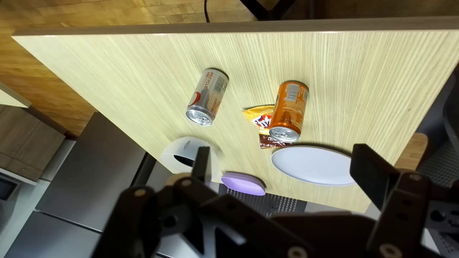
Question: Which way would a fan aimed from the silver can at (211,88) at the orange soda can at (285,124) push the air, right or left as seen by the camera?
Answer: Right

Question: Suppose each object is pasted where the other one was. Is the orange soda can at (285,124) now to the left or right of the silver can at (211,88)?
Answer: Left

